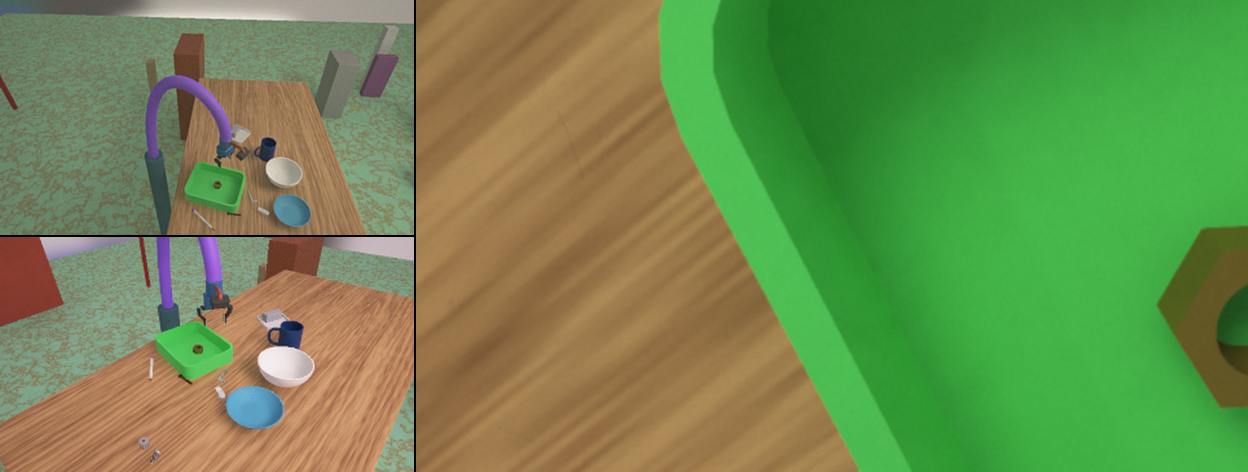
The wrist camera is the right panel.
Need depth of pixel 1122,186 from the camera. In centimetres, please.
19.2 centimetres
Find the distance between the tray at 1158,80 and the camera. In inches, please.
7.3 inches
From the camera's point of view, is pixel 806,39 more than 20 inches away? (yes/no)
no
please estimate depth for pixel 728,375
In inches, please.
8.6 inches
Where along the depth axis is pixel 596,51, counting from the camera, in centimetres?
20.1 centimetres
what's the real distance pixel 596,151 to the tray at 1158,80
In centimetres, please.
11.4 centimetres
